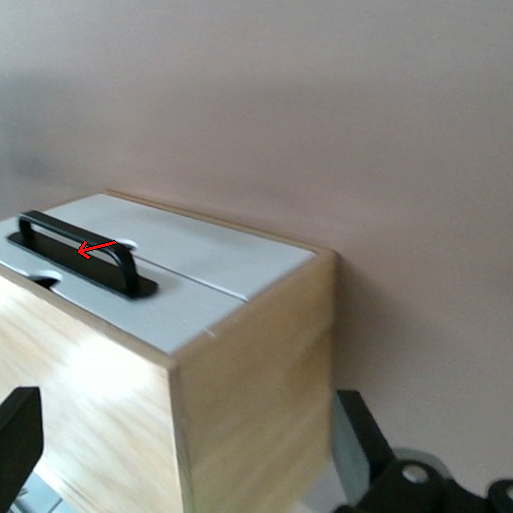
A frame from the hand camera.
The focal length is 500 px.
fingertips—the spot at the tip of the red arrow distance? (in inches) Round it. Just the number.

12

